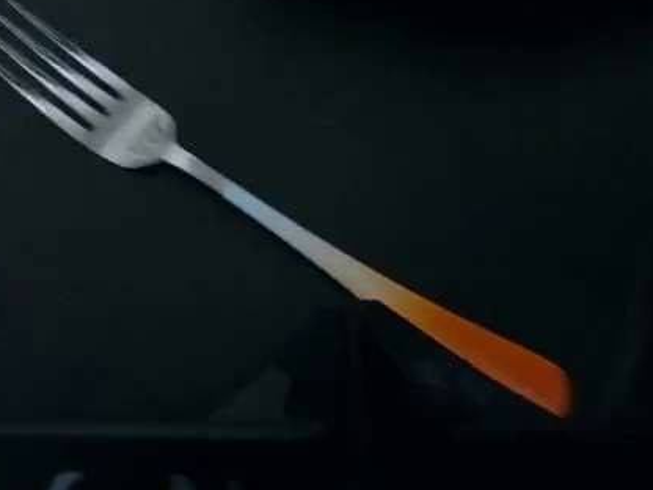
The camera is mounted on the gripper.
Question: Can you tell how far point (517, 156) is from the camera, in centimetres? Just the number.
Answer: 15.0

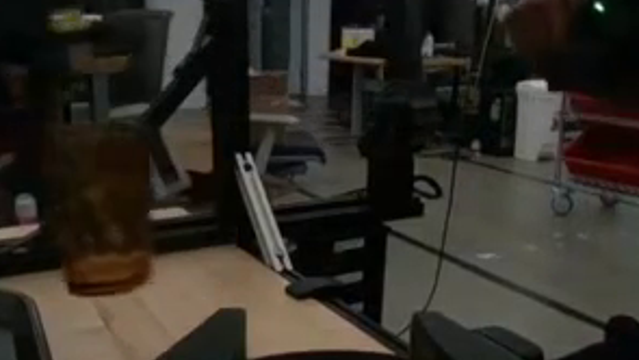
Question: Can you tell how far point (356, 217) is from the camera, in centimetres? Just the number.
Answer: 86.3

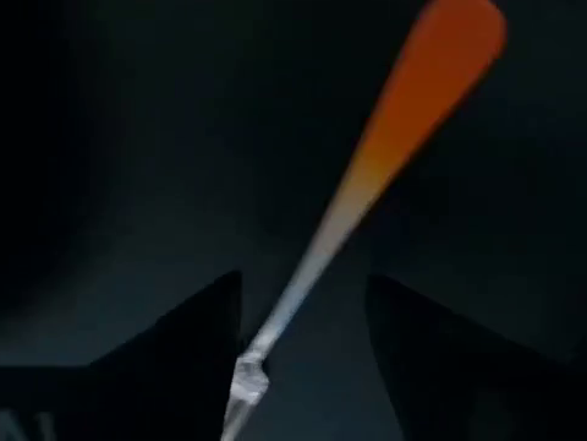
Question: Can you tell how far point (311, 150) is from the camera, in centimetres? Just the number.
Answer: 10.9

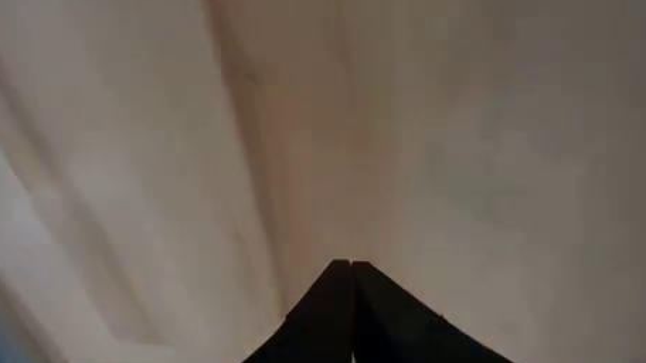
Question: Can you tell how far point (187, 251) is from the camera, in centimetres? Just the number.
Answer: 17.0

